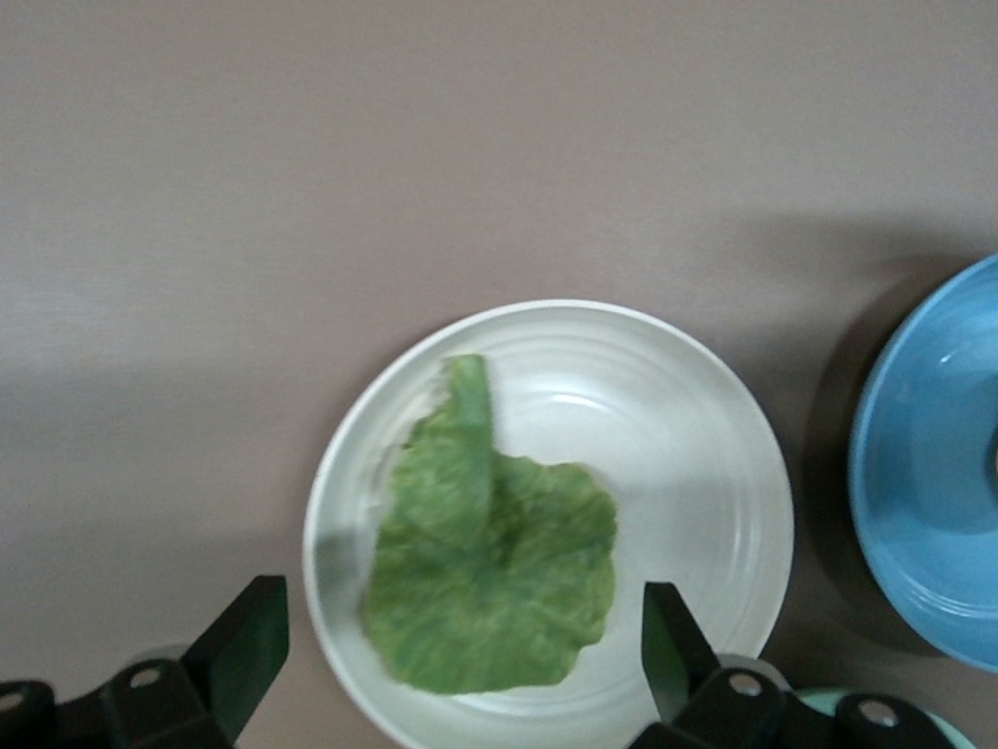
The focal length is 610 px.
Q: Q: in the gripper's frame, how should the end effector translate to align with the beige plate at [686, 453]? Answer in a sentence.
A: The end effector points straight at the beige plate at [686, 453] after shifting 8.9 centimeters to the right and 2.2 centimeters up.
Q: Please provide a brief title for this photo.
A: Robot gripper above a tabletop meal setup
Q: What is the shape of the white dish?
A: The white dish is round.
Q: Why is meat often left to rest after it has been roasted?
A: Resting allows the juices to redistribute, so that less liquid is lost when the meat is carved.
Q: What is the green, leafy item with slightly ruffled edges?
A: It appears to be a leaf of lettuce.
